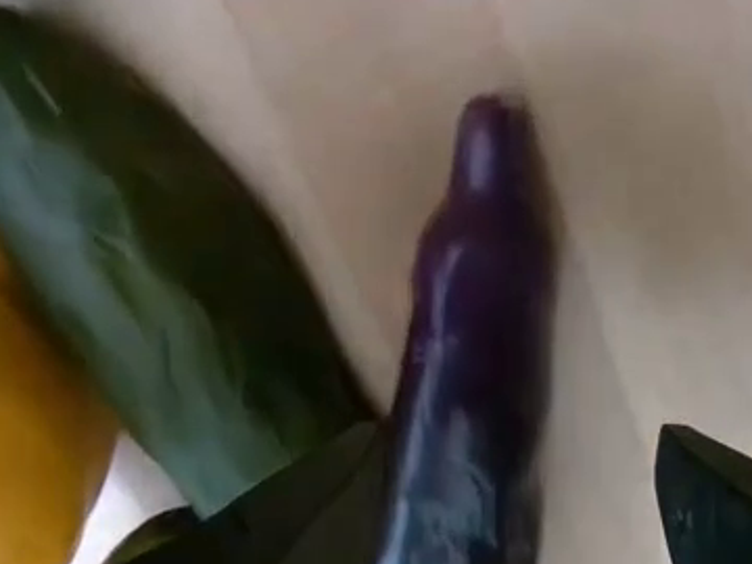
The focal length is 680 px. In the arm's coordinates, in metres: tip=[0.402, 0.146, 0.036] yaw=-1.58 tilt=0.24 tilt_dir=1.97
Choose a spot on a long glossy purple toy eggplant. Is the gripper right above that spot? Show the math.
Long glossy purple toy eggplant: at (464, 385)
Spot straight below the gripper: (547, 372)
Offset right in the picture: about -0.014 m
Offset up in the picture: about 0.000 m
Picture right, in the arm's axes = (cos(yaw), sin(yaw)) = (cos(-1.58), sin(-1.58)) = (-0.009, -1.000)
Picture up, in the arm's axes = (-sin(yaw), cos(yaw)) = (1.000, -0.009)
Move = offset right * picture right + offset up * picture up = -0.014 * (-0.009, -1.000) + 0.000 * (1.000, -0.009) = (0.000, 0.014) m
Target = tip + move = (0.402, 0.146) + (0.000, 0.014) = (0.402, 0.160) m
Distance to move = sqrt(0.000^2 + 0.014^2) = 0.014 m
Lined up (within 0.02 m)? 0.014 < 0.02, so yes
